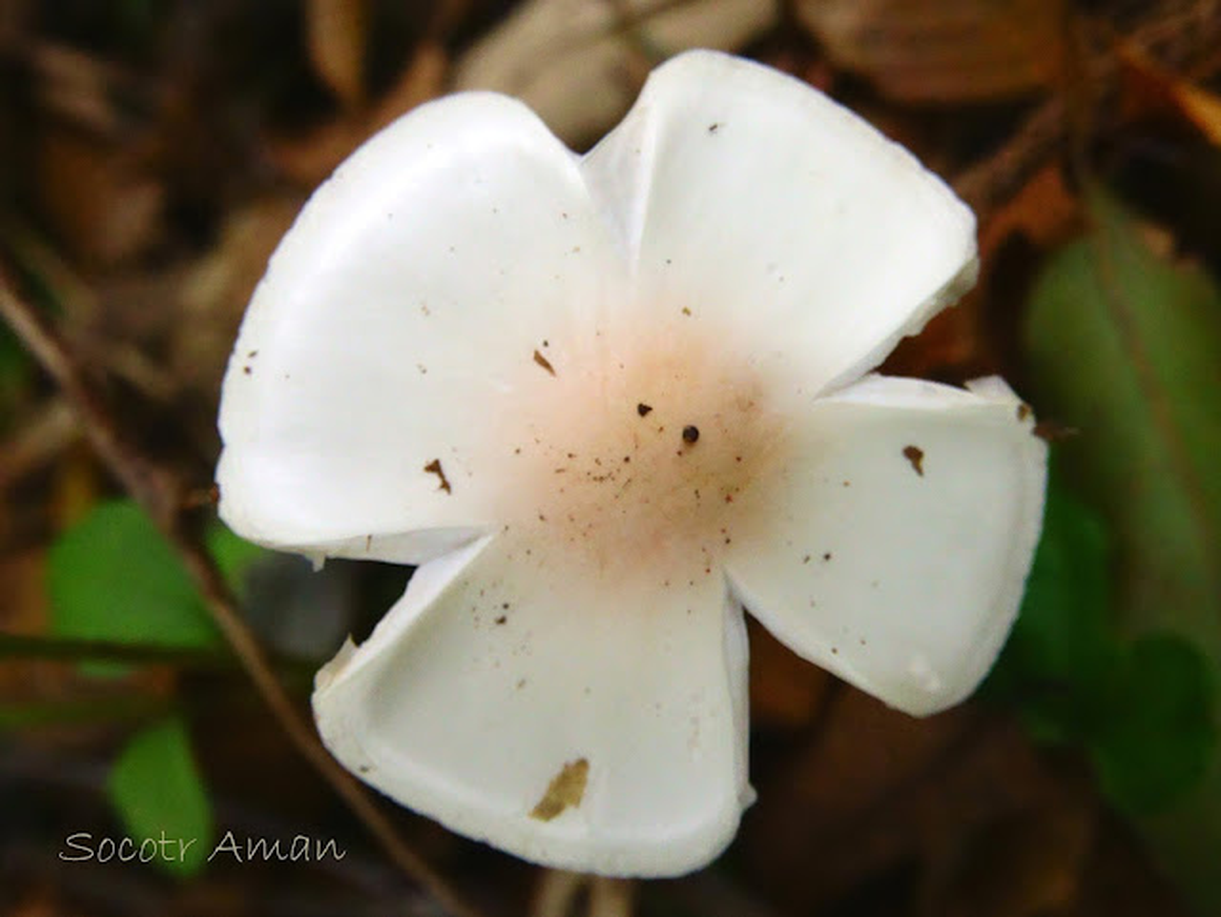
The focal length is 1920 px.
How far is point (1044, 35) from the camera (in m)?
0.168
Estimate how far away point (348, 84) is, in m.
0.192
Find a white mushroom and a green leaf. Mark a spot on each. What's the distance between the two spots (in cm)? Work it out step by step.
White mushroom: pixel (624, 452), depth ≈ 13.8 cm
Green leaf: pixel (1138, 412), depth ≈ 16.4 cm
Gap across the image ≈ 4.4 cm
Depth gap = 16.4 - 13.8 = 2.6 cm
Total distance = √(gap across the image² + depth gap²) = √(4.4² + 2.6²) = 5.1 cm
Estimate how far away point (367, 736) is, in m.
0.139
